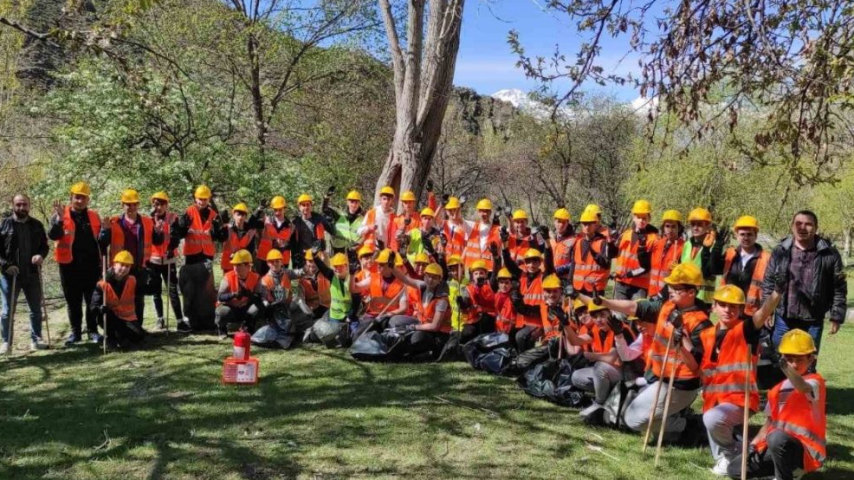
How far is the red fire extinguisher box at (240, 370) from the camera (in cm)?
655.5
